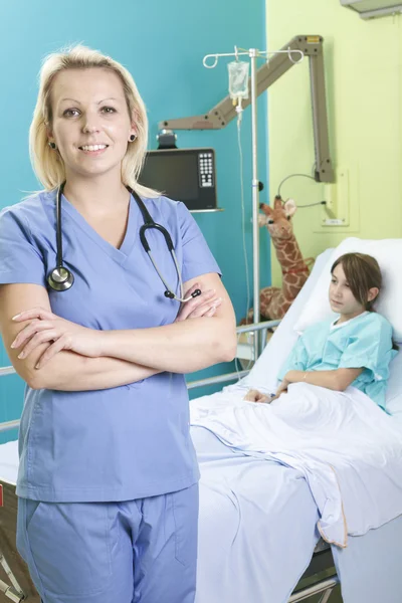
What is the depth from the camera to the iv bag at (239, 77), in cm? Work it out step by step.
Opposite edges: (237, 61), (237, 98)
True size across the view ≈ 16.9 cm
Size in pixels = 98 − 61 = 37 px
Focal length ≈ 790 px
Depth = focal length × true size / size in pixels = 790 × 16.9 / 37 = 360.8 cm
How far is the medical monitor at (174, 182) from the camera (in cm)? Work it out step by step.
Opposite edges: (139, 179), (216, 179)
True size across the view ≈ 34.0 cm
Size in pixels = 216 − 139 = 77 px
Depth = focal length × true size / size in pixels = 790 × 34.0 / 77 = 348.8 cm
